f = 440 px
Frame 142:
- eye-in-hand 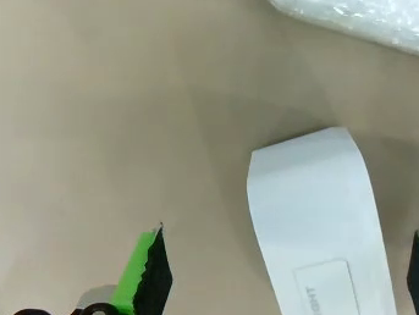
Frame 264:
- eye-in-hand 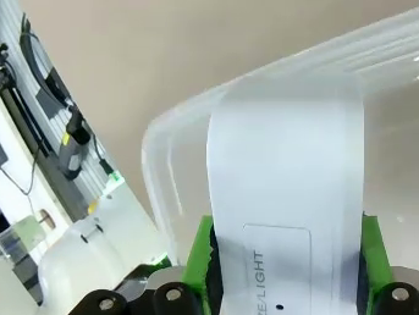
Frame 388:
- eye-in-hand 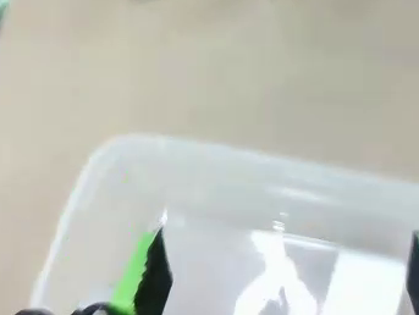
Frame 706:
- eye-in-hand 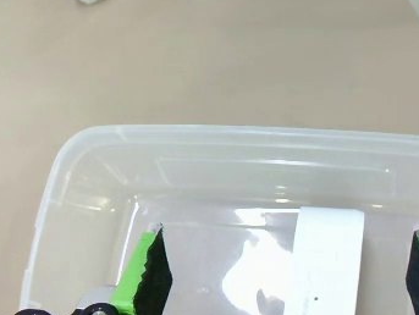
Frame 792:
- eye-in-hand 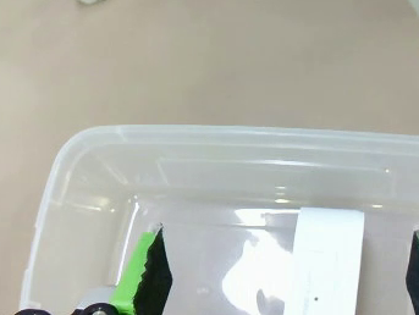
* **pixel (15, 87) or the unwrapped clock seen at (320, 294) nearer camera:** the unwrapped clock seen at (320, 294)
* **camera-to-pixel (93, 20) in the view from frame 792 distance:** 21.2 in
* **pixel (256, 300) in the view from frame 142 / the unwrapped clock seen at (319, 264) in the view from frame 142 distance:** 4.0 in
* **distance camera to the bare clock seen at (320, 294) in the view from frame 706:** 11.1 in
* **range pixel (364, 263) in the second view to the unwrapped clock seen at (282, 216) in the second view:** 1.1 in
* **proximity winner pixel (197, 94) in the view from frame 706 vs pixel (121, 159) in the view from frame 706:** pixel (121, 159) in the view from frame 706
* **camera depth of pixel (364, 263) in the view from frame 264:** 4.7 in
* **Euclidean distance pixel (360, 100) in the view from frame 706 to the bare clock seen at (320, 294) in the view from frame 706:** 8.1 in
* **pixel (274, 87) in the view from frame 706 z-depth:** 17.1 in
